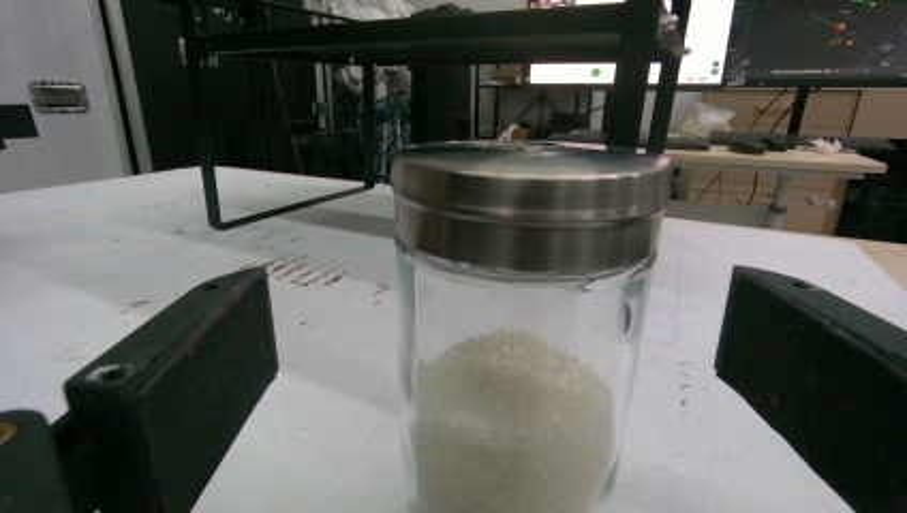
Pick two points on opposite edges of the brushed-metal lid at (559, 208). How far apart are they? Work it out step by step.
True size ≈ 4.1 cm
Edges: (397, 204), (663, 212)
Size in pixels = √((663 − 397)² + (212 − 204)²) = 266 px
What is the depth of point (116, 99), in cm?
170.4
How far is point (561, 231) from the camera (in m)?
0.065
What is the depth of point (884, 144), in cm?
126.5
